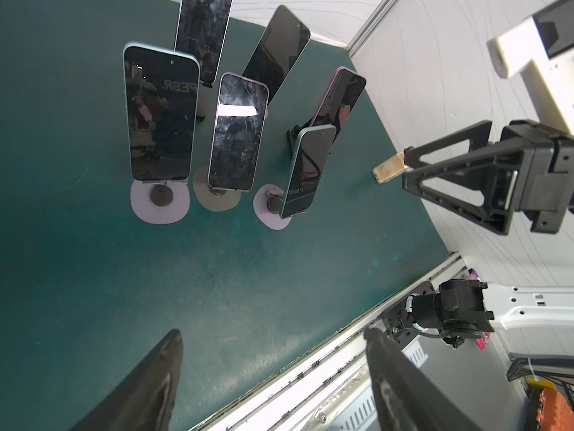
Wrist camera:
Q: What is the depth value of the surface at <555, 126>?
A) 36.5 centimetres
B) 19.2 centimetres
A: B) 19.2 centimetres
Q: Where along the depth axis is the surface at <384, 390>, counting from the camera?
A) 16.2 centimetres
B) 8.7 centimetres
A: B) 8.7 centimetres
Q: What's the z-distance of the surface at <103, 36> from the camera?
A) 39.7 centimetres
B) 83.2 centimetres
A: A) 39.7 centimetres
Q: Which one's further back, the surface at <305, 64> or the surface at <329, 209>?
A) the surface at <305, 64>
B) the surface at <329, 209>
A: A) the surface at <305, 64>
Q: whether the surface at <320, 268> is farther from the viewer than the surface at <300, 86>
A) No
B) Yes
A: A) No
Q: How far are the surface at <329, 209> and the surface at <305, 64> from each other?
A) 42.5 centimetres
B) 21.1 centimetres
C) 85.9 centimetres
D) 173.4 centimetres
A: A) 42.5 centimetres
